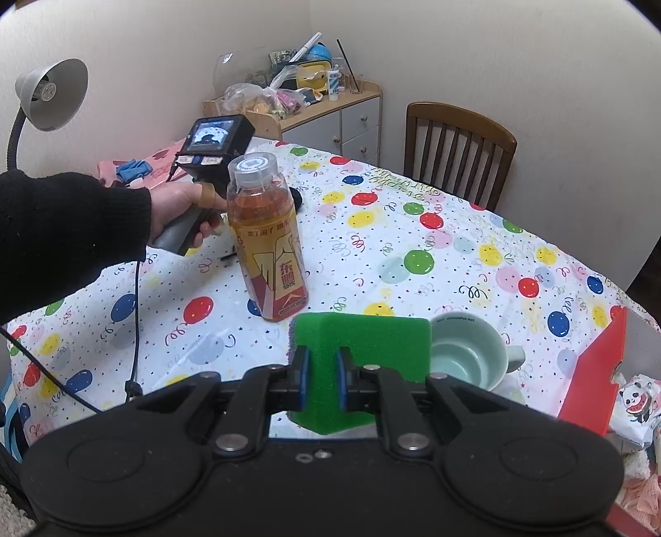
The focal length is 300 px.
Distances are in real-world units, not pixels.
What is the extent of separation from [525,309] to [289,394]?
387 mm

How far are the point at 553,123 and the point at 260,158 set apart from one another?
3.505ft

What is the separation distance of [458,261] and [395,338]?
12.20 inches

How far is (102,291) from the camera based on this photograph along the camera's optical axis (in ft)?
1.333

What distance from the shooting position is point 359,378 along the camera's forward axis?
0.336ft

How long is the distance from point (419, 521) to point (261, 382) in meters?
0.060

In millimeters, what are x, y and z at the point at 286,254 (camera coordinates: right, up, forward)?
(-37, 27, 303)

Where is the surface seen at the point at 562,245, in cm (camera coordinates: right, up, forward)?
(97.8, 14.7, 97.5)

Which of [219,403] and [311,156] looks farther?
[311,156]

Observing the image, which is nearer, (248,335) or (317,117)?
(248,335)

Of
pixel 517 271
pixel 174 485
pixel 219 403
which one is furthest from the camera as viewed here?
pixel 517 271

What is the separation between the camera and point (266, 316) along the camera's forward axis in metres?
0.354

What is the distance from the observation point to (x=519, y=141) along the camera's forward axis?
2.835 ft

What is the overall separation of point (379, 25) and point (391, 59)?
0.157 metres

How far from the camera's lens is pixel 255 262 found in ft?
0.976

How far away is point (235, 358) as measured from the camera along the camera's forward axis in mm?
329

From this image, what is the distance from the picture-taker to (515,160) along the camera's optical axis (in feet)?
3.037

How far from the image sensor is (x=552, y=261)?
1.344ft

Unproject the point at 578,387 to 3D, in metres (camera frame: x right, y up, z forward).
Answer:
(0.287, -0.119, 0.242)

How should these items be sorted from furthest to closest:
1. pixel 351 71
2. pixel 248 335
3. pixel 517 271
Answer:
pixel 351 71
pixel 517 271
pixel 248 335

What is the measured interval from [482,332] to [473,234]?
0.827ft

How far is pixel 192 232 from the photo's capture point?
333 mm
